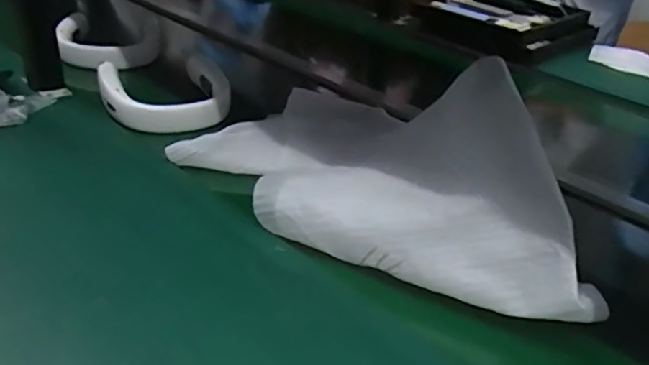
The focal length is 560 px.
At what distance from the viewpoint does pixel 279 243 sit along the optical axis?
606 mm

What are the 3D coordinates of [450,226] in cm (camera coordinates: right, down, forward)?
(12.3, 4.3, 54.4)

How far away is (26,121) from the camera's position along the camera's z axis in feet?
2.522

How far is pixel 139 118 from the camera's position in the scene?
805 mm

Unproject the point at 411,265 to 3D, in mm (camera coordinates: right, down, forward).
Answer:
(87, 82, 552)

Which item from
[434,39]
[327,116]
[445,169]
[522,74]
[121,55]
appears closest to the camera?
[445,169]

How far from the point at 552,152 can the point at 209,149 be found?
1.390m

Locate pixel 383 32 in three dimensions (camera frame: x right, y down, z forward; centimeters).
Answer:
(17.1, -43.1, 159.9)

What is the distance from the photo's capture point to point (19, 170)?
0.649 metres

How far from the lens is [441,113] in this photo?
0.717 meters

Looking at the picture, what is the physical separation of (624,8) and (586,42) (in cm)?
26.0

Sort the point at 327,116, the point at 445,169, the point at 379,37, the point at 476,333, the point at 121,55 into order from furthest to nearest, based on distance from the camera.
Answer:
the point at 379,37 > the point at 121,55 > the point at 327,116 > the point at 445,169 > the point at 476,333

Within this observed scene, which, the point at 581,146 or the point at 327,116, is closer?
the point at 327,116

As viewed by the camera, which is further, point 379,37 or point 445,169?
point 379,37

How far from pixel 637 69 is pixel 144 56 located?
1.148 meters

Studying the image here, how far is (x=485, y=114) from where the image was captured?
0.673 metres

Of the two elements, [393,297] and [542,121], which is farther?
[542,121]

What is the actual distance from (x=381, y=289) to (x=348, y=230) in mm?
84

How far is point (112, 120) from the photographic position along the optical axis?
810 millimetres

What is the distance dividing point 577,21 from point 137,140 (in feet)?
3.928

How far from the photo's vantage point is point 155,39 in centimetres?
103.9

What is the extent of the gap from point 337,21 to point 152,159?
118.3 centimetres

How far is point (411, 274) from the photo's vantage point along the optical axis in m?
0.554
